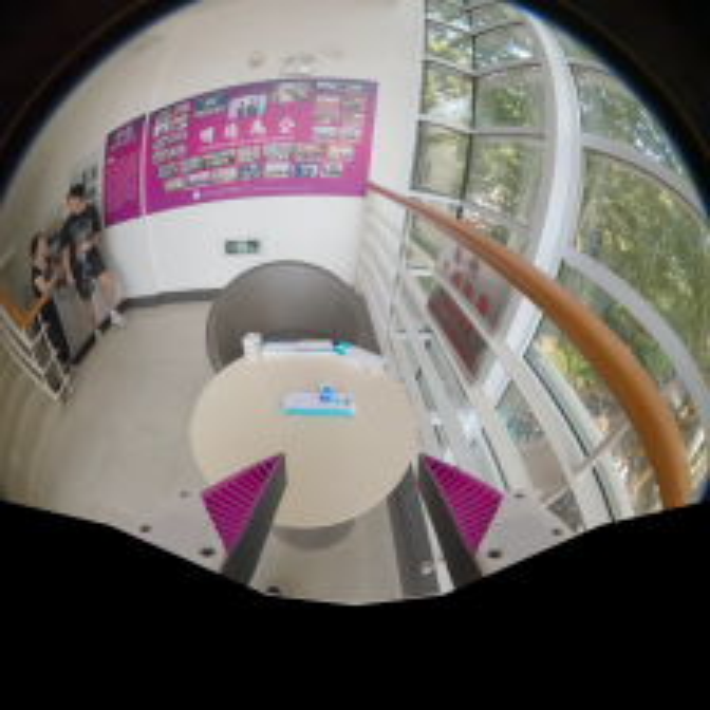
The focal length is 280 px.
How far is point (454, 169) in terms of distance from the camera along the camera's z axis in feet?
6.990

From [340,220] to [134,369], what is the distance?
2.199 meters

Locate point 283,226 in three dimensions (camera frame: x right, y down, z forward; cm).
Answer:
(-65.1, -115.5, 227.2)

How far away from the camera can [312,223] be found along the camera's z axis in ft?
7.514

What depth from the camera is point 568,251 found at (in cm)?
110.7

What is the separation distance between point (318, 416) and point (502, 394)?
1.763 metres

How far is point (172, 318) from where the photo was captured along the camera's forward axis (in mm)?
2295

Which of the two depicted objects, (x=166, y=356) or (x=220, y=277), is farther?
(x=220, y=277)

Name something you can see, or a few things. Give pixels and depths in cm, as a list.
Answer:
- wooden handrail [540,293]: 39.1 cm
- round beige table [315,467]: 58.7 cm
- grey curved chair [286,312]: 145.1 cm

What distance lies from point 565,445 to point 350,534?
1112 mm

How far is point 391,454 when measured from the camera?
2.072ft

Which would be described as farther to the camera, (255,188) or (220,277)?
(220,277)

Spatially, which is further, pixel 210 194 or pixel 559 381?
pixel 210 194

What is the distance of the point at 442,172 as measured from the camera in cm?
216.1

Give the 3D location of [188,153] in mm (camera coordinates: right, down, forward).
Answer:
(-1496, -1795, 1603)

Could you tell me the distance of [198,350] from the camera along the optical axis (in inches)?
77.87

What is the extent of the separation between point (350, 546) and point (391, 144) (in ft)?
9.344

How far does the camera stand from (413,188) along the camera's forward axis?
2.260 metres
